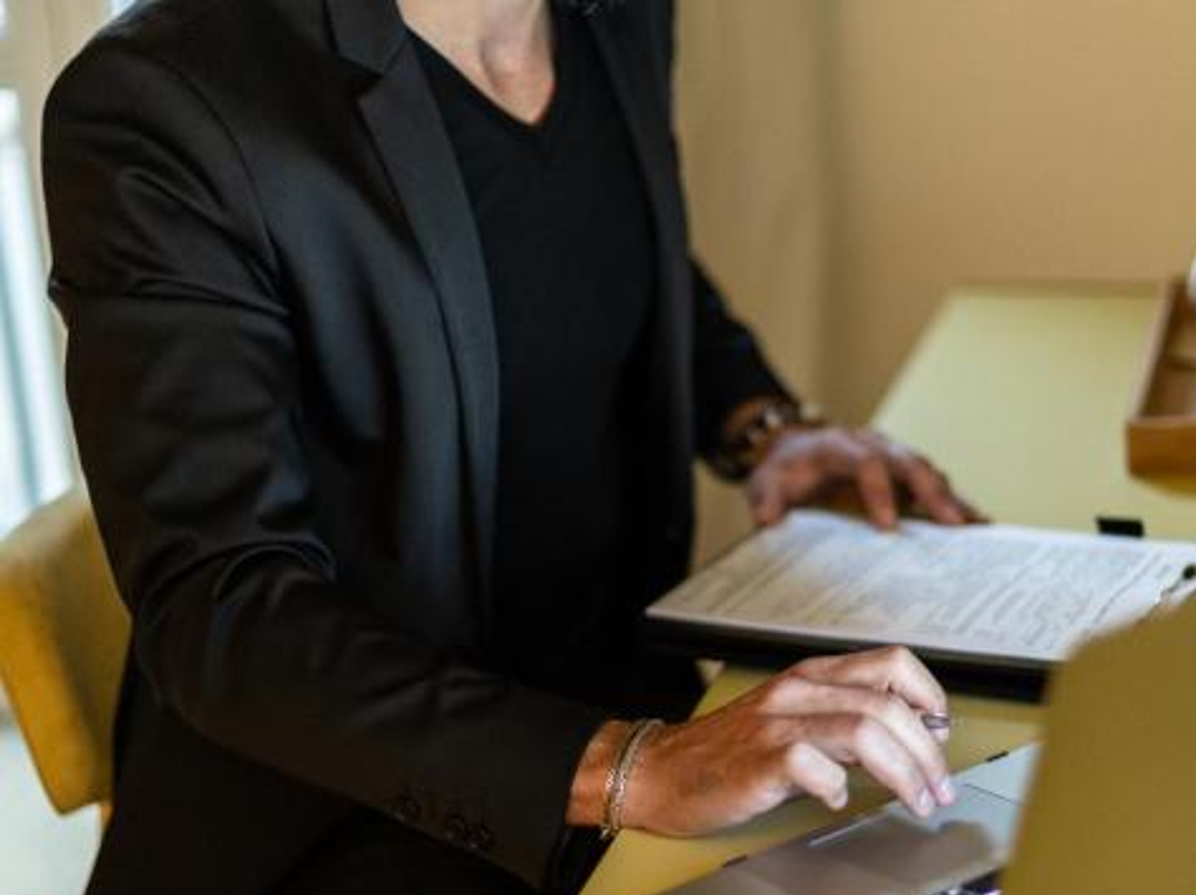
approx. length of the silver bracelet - 0.06 m
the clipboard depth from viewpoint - 1.71 m
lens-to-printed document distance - 1.83 m
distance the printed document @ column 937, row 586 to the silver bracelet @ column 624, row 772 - 0.29 m
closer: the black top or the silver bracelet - the silver bracelet
